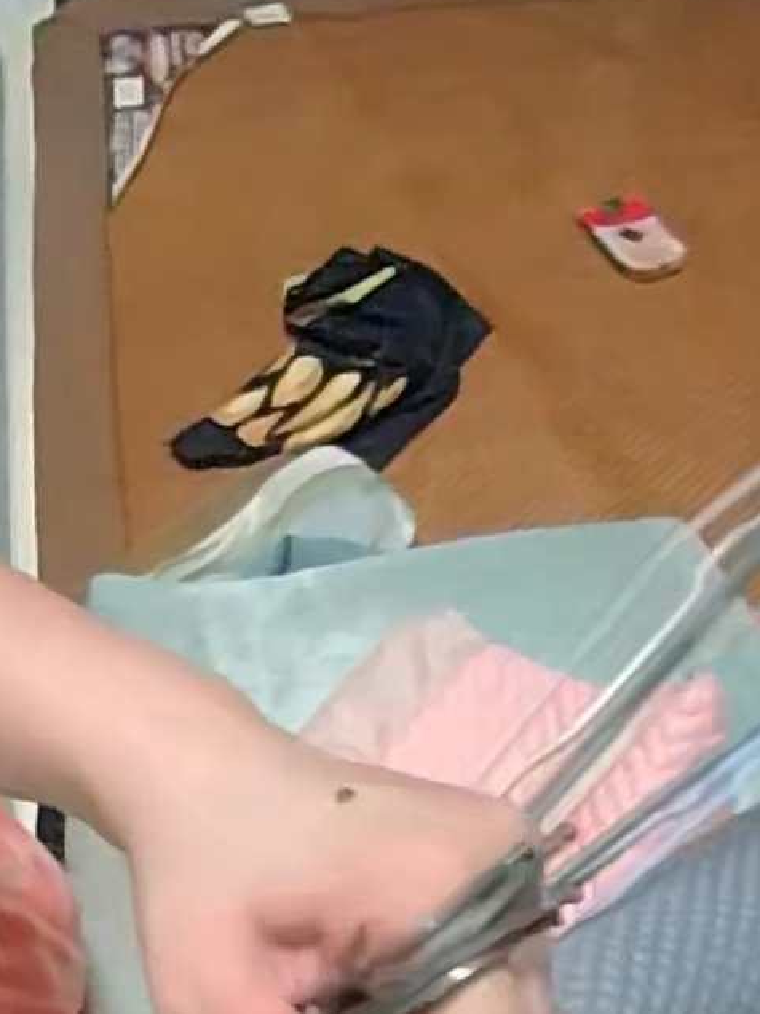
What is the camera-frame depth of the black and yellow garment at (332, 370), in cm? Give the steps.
Edges: (387, 248), (216, 472)
True span across the view ≈ 23.7 cm
Span in the image = sqrt((387 - 216)^2 + (472 - 248)^2) = 282 px
Focal length ≈ 1250 px
Depth = focal length * true span / span in the image = 1250 * 23.7 / 282 = 105.1 cm
